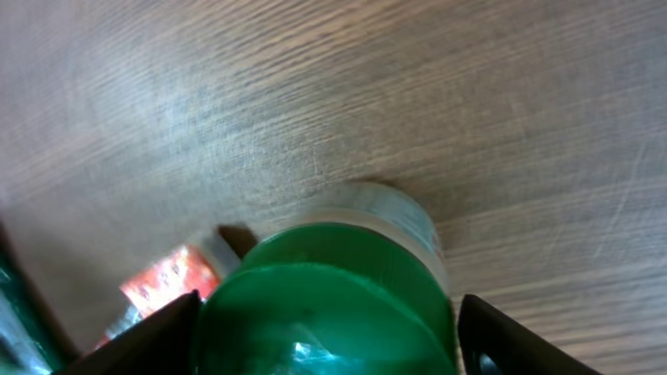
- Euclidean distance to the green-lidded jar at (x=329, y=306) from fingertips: 0.026 m
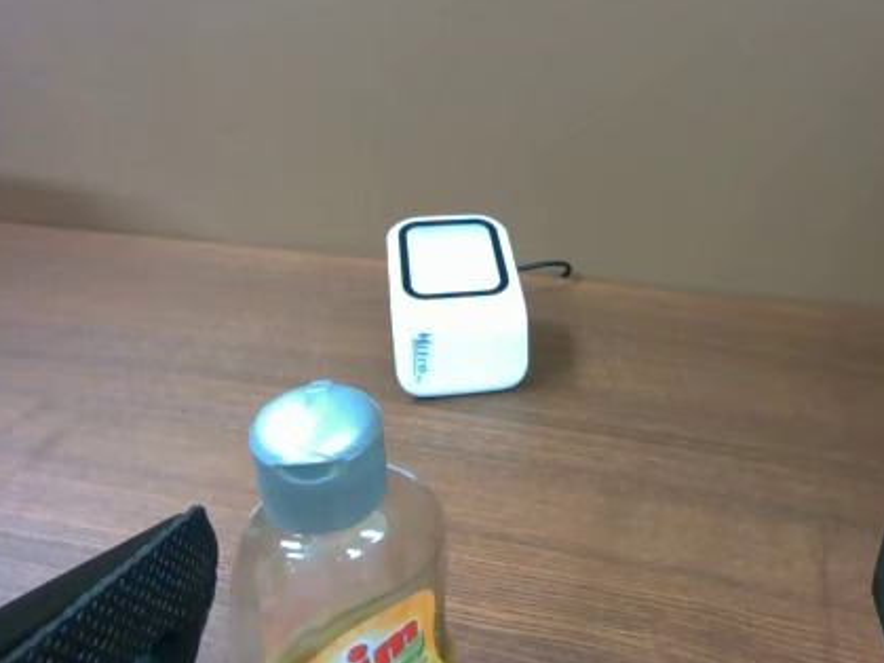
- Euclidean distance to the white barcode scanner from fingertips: 0.376 m
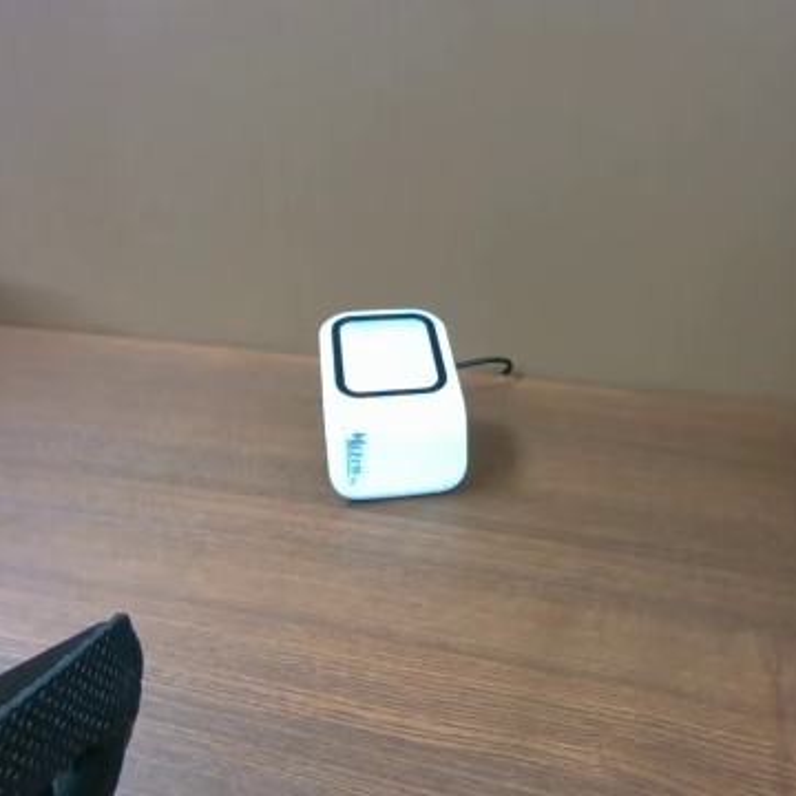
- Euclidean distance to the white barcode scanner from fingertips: 0.376 m
